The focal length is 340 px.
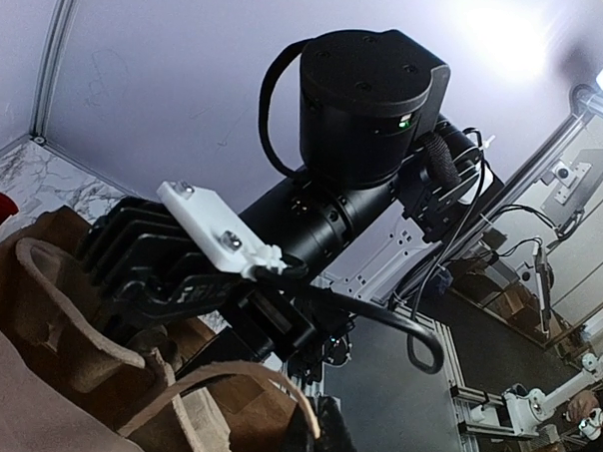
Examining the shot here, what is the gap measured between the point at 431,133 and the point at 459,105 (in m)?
0.493

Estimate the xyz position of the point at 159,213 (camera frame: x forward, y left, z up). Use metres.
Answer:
(0.096, 0.043, 0.004)

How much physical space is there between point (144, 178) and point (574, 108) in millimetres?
963

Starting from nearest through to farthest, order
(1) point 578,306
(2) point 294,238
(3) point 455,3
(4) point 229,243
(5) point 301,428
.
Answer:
(5) point 301,428 → (4) point 229,243 → (2) point 294,238 → (3) point 455,3 → (1) point 578,306

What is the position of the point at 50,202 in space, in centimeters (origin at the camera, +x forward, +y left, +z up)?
(52.1, 48.0, 4.8)

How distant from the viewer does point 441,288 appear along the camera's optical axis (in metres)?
2.645

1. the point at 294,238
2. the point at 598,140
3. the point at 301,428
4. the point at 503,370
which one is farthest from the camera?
the point at 503,370

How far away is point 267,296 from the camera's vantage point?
0.154 metres

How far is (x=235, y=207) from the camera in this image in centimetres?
73.3

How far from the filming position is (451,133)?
208mm

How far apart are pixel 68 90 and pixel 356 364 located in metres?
0.882

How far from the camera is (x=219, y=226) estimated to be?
105 mm

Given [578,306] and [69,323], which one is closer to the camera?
[69,323]

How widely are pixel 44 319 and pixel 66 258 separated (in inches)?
2.72

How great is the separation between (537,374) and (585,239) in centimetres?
157.2

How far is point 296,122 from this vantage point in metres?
0.623

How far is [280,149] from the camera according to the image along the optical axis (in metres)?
0.655

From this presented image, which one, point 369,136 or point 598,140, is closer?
point 369,136

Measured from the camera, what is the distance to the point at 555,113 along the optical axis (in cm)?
55.1

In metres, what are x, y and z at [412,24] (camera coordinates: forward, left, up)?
(0.502, -0.193, 0.359)

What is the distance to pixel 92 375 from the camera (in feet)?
0.408

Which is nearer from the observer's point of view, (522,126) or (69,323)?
(69,323)

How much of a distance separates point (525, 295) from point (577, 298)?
0.898 meters
